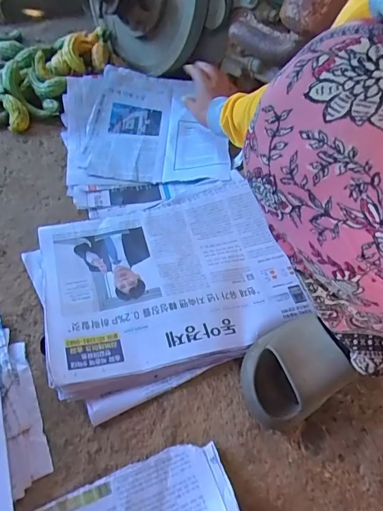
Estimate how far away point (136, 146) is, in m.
0.744
